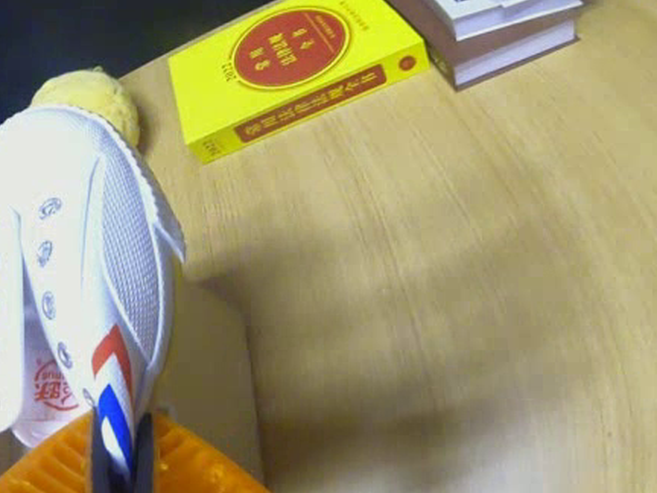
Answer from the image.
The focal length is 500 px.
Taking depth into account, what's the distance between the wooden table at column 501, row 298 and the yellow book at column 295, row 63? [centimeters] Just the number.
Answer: 32.0
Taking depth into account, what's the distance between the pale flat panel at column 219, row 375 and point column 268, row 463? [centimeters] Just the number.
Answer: 9.5
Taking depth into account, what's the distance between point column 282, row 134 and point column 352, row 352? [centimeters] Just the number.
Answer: 25.4
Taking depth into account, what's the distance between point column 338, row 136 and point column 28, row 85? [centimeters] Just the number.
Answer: 56.8
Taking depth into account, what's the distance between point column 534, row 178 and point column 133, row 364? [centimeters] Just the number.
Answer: 35.8
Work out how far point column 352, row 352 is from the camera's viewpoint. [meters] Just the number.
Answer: 0.363
